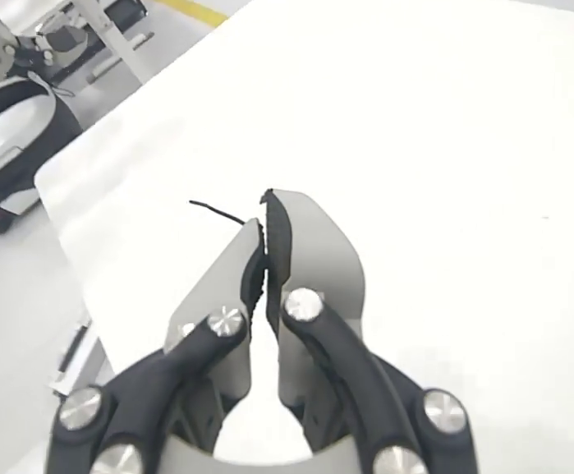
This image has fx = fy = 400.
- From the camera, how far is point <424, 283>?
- 30.5 centimetres
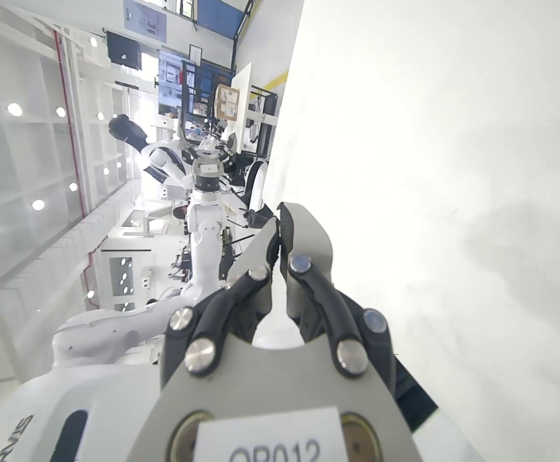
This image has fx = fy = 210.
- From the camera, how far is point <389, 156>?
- 26.5 centimetres
